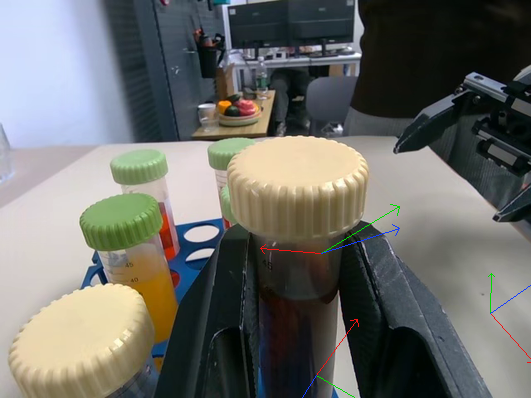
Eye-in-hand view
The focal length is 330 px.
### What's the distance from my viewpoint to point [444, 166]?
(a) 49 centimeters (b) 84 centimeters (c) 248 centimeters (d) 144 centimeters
a

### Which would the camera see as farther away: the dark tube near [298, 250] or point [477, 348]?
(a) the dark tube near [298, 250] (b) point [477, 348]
b

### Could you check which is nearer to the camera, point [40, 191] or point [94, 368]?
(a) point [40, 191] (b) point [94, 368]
b

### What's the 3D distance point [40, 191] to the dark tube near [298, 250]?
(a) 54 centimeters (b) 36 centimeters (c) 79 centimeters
a

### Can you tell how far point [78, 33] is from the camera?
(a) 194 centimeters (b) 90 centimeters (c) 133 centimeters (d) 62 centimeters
b

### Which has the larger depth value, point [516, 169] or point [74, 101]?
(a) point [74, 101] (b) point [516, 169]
a

